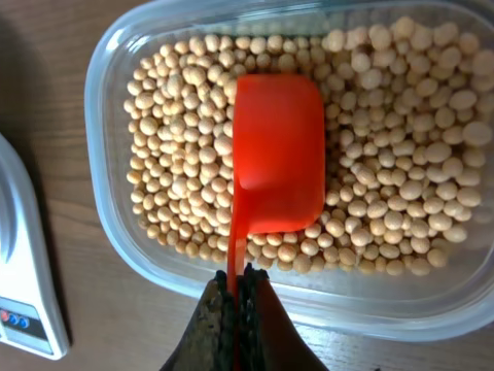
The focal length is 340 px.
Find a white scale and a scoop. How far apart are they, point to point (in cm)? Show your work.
White scale: pixel (3, 307), depth ≈ 30.3 cm
Scoop: pixel (278, 144), depth ≈ 10.9 cm
Gap in the image plane ≈ 25.6 cm
Depth gap = 30.3 − 10.9 = 19.4 cm
Total distance = √(gap in the image plane² + depth gap²) = √(25.6² + 19.4²) = 32.1 cm
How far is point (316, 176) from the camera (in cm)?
11.3
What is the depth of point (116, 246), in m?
0.150
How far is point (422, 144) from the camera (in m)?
0.115
